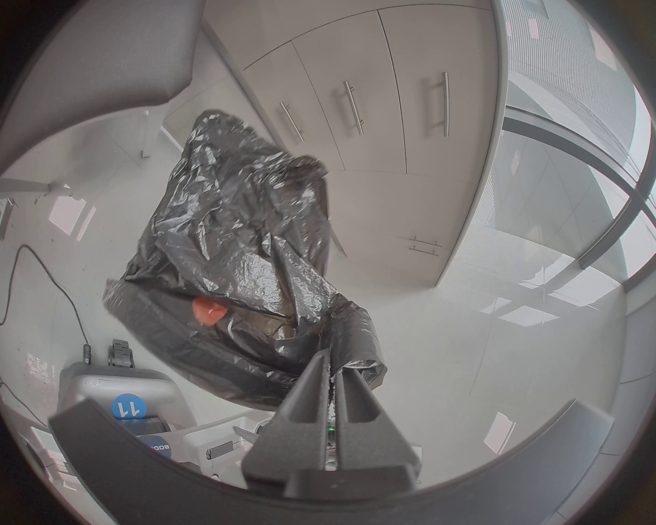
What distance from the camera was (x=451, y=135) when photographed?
1.041 ft

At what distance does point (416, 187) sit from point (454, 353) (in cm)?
92.5

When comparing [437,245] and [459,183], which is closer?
[459,183]

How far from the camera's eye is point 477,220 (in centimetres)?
109.5

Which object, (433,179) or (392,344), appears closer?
(433,179)

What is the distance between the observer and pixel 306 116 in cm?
45.5

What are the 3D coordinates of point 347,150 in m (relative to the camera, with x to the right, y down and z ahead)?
(0.067, -0.369, 0.519)

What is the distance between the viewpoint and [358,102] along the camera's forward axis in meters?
0.356

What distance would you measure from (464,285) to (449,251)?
1.519 ft

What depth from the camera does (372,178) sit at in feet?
1.909

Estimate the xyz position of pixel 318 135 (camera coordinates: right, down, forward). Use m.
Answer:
(-0.028, -0.423, 0.510)

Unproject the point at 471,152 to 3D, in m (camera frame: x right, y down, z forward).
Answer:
(0.363, -0.278, 0.322)

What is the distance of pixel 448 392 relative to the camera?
716 millimetres

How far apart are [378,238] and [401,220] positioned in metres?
0.216

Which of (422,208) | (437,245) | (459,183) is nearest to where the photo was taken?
(459,183)

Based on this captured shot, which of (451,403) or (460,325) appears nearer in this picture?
(451,403)

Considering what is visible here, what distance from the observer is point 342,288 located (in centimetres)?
126.5

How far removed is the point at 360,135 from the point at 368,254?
30.99 inches

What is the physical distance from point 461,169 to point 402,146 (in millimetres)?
177

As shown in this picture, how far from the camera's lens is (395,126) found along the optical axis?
37.5cm

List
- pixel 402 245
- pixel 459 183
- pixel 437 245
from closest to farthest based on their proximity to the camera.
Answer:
pixel 459 183 → pixel 437 245 → pixel 402 245

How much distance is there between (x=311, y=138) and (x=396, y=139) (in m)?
0.287

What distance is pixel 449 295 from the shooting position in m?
0.973
